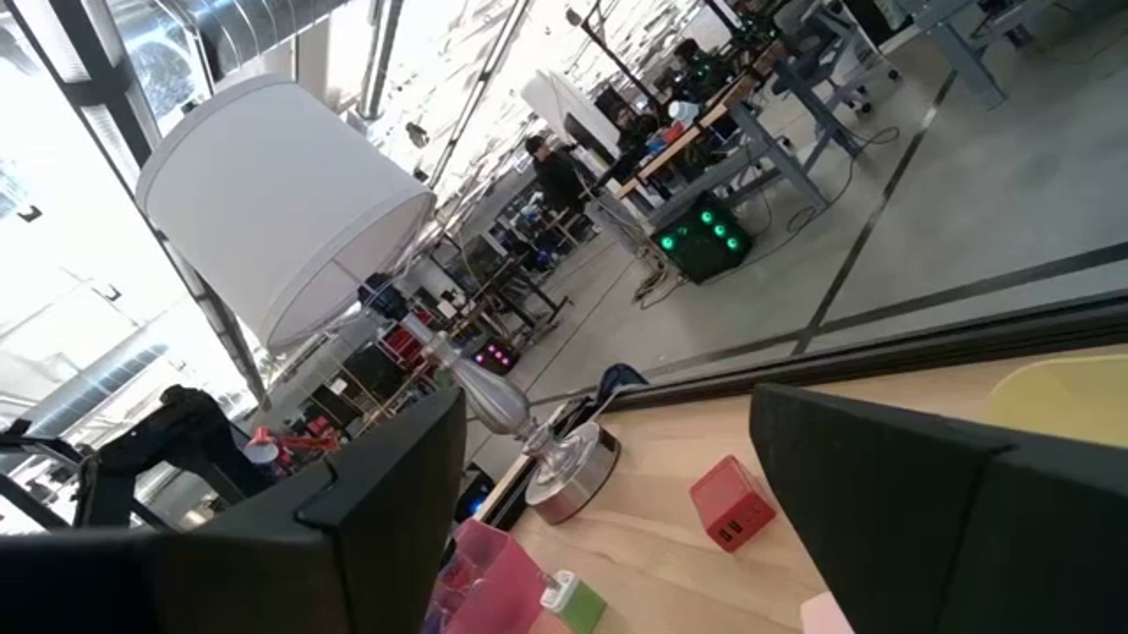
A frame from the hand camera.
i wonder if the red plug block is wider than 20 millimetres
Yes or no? yes
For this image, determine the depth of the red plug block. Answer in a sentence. Its depth is about 393 millimetres.
